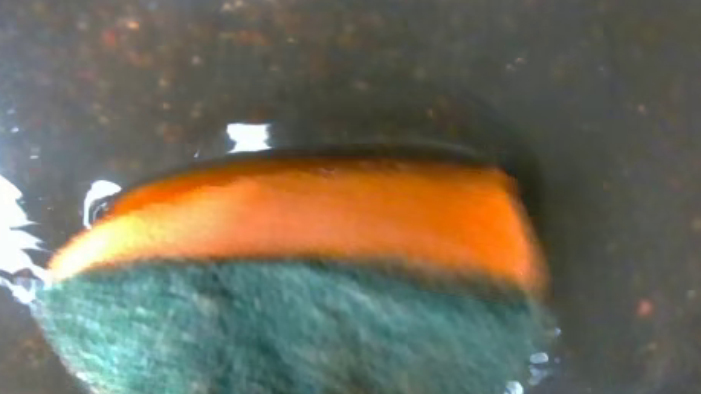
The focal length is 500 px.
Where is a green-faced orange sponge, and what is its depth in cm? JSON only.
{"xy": [290, 316], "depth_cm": 6.6}
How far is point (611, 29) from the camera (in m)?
0.067
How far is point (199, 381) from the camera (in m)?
0.069
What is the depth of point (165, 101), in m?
0.071
